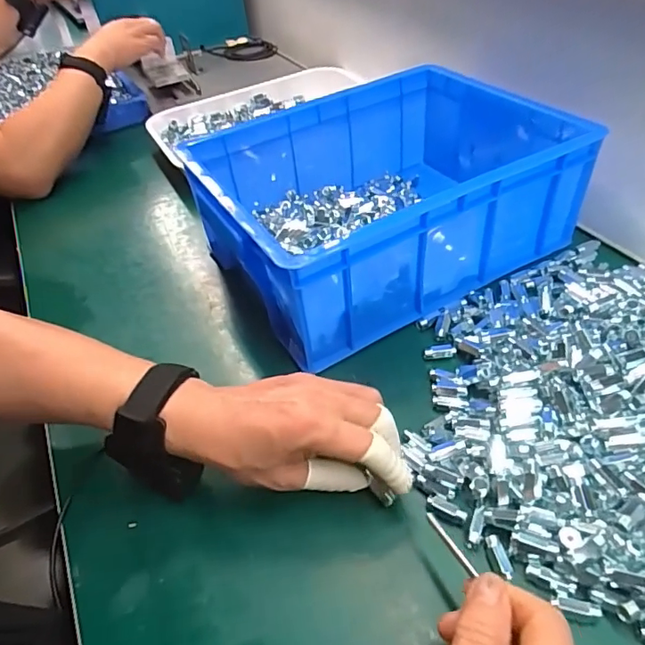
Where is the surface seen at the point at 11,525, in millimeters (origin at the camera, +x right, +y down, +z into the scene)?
(-719, 468, 1192)

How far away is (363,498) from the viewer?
376 millimetres

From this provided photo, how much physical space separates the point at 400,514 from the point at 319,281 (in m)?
0.18

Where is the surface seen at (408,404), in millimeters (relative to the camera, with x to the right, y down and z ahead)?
(70, 67, 419)

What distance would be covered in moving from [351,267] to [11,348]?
244 mm

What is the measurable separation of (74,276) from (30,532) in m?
0.88

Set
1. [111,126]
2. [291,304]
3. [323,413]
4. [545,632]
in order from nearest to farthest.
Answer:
[545,632] → [323,413] → [291,304] → [111,126]

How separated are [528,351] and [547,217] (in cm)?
16.8

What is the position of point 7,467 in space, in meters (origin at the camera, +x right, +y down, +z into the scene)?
(-0.759, 0.349, 1.244)

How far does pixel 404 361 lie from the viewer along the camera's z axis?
454 mm

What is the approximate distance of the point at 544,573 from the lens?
0.32m

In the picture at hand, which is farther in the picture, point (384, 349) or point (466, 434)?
point (384, 349)

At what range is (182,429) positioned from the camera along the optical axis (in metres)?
0.33

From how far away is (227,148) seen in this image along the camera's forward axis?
0.56 metres

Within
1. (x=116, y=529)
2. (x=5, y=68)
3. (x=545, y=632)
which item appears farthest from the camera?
(x=5, y=68)

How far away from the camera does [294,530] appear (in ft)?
1.20

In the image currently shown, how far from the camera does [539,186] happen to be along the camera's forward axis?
1.545ft

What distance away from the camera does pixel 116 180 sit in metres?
0.79

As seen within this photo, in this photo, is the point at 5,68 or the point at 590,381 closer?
the point at 590,381

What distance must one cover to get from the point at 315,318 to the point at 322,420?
134 mm

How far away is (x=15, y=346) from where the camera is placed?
34.1cm

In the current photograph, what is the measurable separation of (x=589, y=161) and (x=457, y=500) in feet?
1.12
